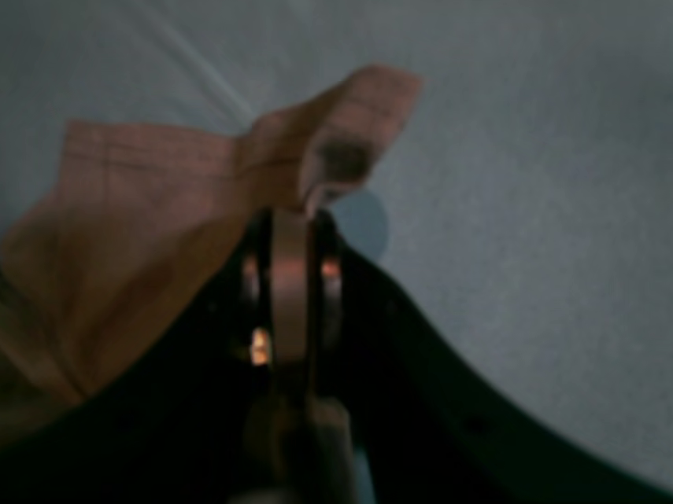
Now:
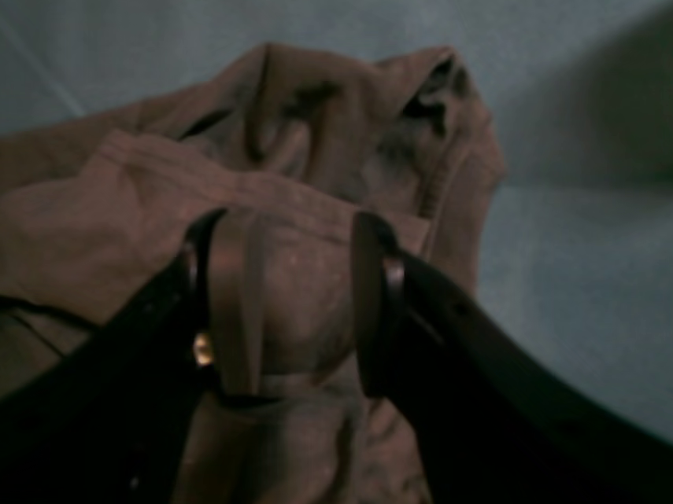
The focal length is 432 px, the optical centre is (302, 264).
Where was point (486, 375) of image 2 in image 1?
on the gripper
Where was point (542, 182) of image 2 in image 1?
out of view
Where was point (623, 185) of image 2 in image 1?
out of view
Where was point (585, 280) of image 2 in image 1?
out of view
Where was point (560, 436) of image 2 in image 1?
on the gripper
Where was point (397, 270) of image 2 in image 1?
on the gripper
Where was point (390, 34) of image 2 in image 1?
out of view
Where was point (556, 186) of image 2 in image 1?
out of view
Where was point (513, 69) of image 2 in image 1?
out of view
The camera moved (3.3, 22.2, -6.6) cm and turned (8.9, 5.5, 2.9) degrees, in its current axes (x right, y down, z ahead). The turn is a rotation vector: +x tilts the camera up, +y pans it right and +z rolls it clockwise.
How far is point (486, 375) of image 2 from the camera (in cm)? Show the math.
Match in image 1: it moves with the camera, so can't triangulate
Depth by eye ≈ 6.2 cm
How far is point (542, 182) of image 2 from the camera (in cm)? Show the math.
Match in image 1: out of view, so can't triangulate
Depth by eye ≈ 17.8 cm
